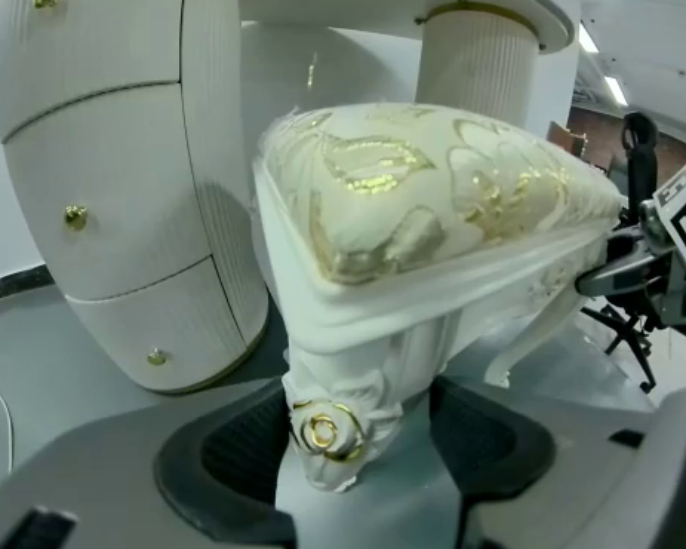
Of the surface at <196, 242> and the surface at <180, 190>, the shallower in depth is the surface at <180, 190>.
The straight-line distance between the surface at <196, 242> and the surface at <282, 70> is 62.8 cm.
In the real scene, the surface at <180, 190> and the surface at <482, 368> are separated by 63.5 cm, point to point.
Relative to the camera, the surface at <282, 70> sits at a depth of 53.8 cm.
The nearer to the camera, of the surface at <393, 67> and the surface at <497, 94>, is the surface at <497, 94>.
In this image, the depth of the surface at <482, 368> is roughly 42.7 cm.
